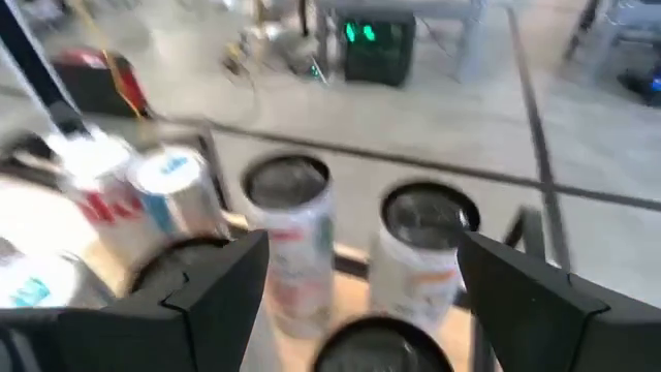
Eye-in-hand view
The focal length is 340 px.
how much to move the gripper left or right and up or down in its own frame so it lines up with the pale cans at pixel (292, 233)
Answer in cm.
left by 3.5 centimetres, down by 3.7 centimetres
